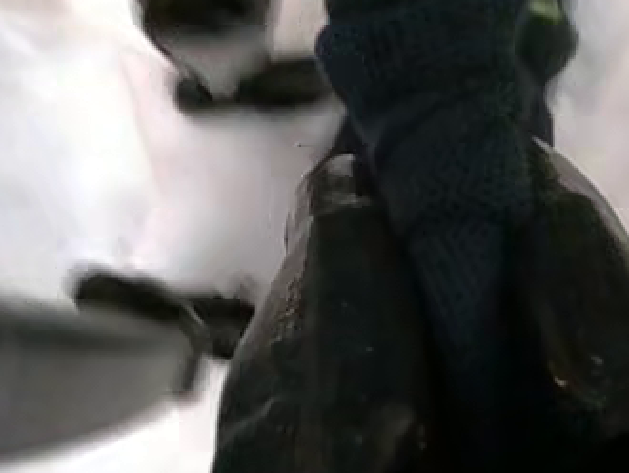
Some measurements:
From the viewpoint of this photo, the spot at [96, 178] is 84.3 centimeters away.
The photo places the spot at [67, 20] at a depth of 86.9 centimeters.
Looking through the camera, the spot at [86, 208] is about 83.9 centimeters away.
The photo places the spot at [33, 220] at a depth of 84.6 centimeters.
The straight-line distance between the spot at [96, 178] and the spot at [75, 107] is 8.4 centimeters.
